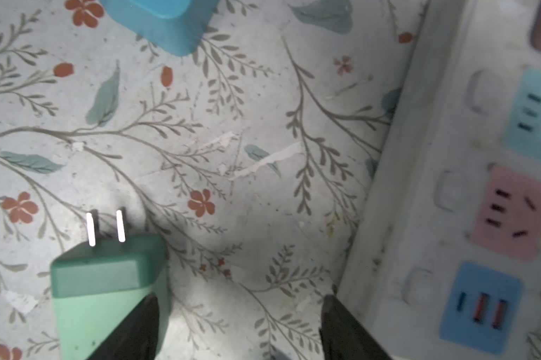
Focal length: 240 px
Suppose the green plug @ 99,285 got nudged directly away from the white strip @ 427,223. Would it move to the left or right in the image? Left.
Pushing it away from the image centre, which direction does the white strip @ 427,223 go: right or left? Right.
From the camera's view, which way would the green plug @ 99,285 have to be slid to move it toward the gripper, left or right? Right.
